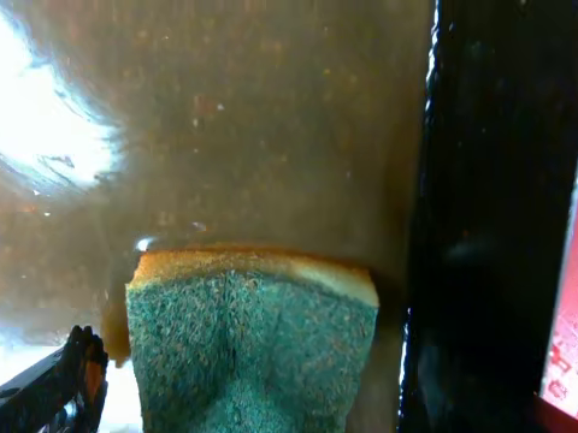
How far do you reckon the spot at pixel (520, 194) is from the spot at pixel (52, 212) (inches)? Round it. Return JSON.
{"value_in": 4}
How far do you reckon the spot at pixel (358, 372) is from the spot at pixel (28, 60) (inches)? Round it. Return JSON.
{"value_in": 4}
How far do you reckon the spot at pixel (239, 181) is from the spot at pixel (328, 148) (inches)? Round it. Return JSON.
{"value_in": 1}
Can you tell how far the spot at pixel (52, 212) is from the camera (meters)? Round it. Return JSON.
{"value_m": 0.09}
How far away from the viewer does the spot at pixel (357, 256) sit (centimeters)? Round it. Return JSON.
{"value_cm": 11}
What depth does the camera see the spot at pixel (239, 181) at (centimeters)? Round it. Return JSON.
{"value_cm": 10}
